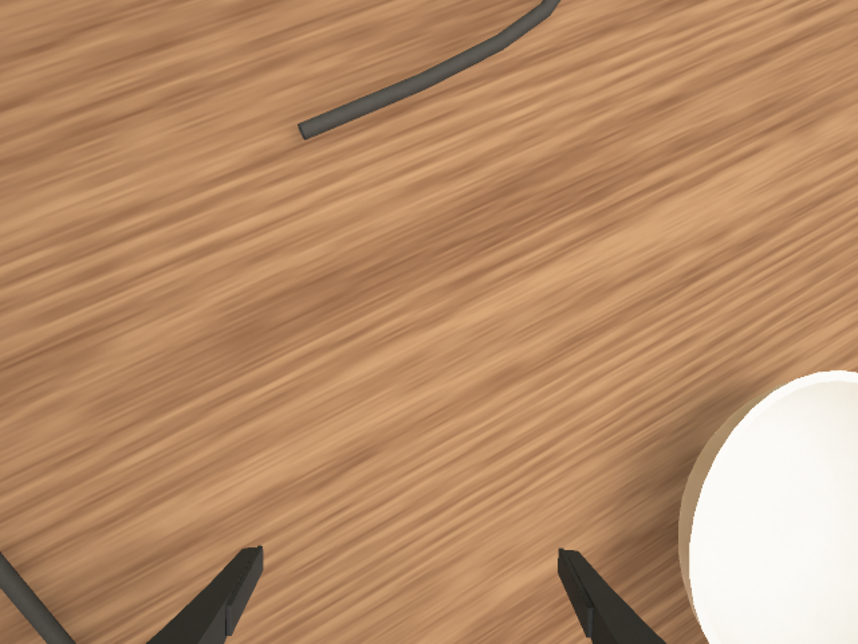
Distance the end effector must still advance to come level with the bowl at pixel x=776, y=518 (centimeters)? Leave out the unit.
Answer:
7.8
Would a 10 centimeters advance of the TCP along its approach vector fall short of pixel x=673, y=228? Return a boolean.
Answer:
False
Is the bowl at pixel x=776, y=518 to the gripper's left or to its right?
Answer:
right
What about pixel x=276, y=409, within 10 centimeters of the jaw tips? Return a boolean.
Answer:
True
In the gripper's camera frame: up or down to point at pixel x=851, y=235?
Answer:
up
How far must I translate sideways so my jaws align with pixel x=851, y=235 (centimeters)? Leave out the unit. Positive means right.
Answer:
15.7
